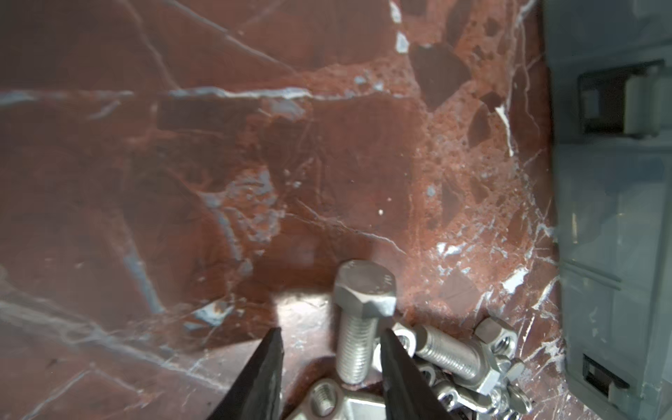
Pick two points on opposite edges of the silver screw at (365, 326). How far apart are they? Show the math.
True span ≈ 5.1 cm
Endpoints: (365, 260), (365, 377)
Span in the image = 377 − 260 = 117 px
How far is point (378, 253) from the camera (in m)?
0.110
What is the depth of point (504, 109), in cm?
11.4
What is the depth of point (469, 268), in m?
0.134
